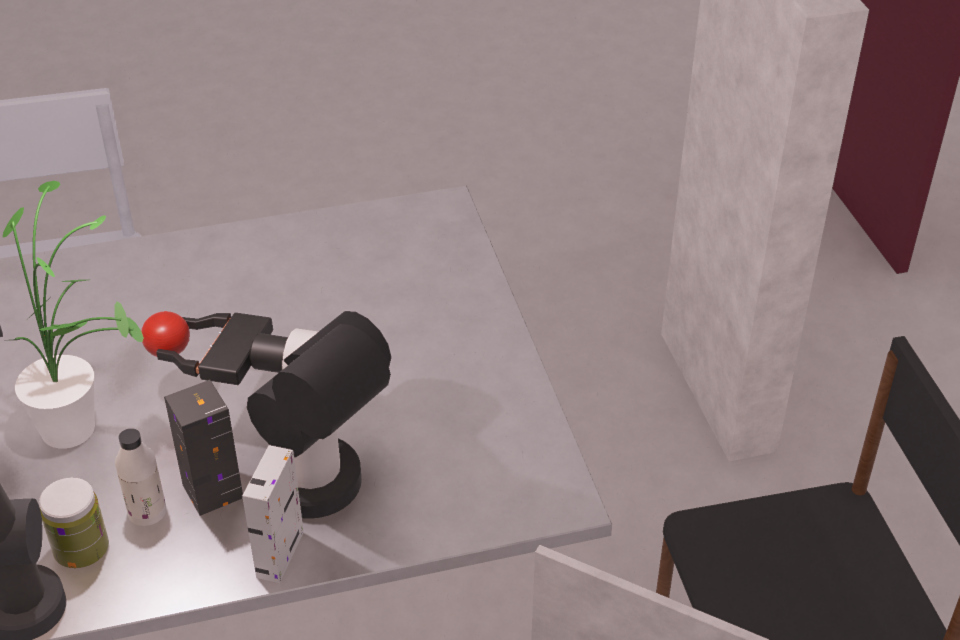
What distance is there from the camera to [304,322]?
237.5cm

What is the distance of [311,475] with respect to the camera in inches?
80.10

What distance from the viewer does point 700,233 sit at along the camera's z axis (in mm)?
3336

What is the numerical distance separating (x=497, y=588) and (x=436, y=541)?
114.8cm

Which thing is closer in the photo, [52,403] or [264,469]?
[264,469]

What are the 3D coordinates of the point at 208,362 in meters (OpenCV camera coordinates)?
(-0.399, 0.062, 2.070)

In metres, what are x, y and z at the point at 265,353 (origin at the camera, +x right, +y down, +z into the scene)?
(-0.317, 0.049, 2.080)

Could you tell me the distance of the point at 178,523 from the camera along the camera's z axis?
2049 mm

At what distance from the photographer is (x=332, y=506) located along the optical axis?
80.59 inches

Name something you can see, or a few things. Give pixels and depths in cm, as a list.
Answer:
- jar (73, 523): 192.5 cm

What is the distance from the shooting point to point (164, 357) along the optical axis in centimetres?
210.3

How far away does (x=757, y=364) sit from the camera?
320.6 cm

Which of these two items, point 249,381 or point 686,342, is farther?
point 686,342

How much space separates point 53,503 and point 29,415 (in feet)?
0.77

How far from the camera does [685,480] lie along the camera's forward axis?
3373 mm

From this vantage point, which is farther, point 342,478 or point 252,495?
point 342,478

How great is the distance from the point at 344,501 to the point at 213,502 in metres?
0.19

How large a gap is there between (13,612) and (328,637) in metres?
1.23
